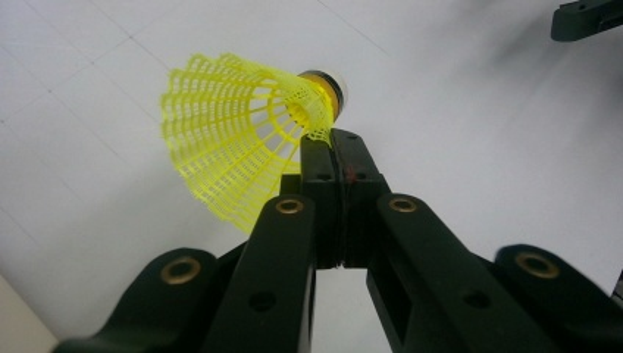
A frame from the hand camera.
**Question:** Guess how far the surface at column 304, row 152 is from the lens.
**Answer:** Approximately 108 millimeters.

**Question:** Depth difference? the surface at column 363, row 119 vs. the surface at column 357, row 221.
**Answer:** 128 millimeters more distance.

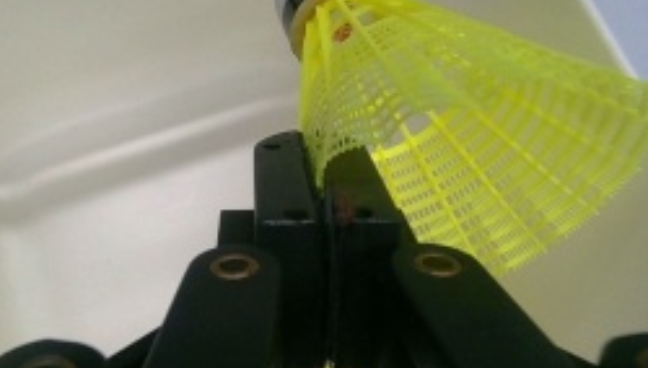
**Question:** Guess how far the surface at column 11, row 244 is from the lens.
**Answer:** Approximately 226 millimeters.

